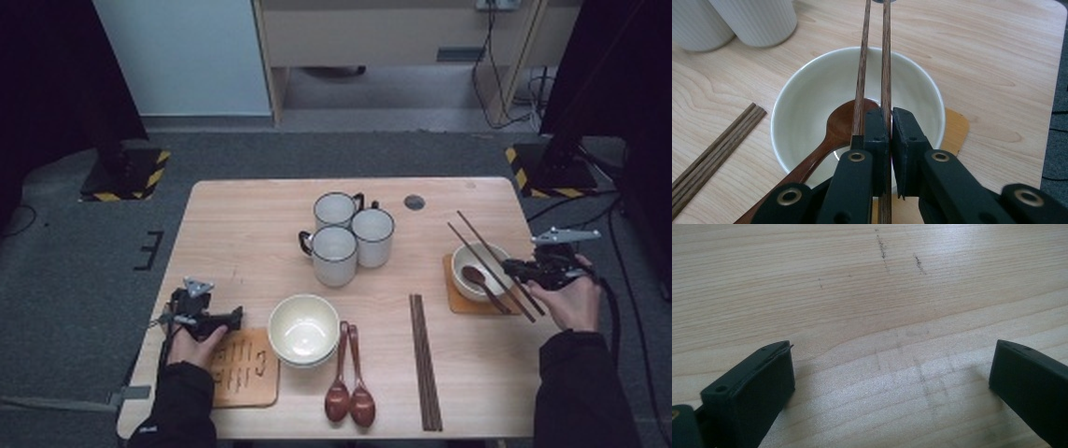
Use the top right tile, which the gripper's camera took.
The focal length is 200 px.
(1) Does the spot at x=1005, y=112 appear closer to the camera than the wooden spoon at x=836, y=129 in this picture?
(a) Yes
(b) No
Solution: (b) No
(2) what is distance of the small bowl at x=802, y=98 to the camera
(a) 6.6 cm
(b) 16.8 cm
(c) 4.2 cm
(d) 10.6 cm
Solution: (b) 16.8 cm
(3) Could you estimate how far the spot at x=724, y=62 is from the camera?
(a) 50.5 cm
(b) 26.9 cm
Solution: (b) 26.9 cm
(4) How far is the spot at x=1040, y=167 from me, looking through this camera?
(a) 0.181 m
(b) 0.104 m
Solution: (a) 0.181 m
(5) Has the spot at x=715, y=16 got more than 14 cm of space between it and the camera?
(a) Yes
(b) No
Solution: (a) Yes
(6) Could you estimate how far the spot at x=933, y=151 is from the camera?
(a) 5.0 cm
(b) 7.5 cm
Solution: (b) 7.5 cm
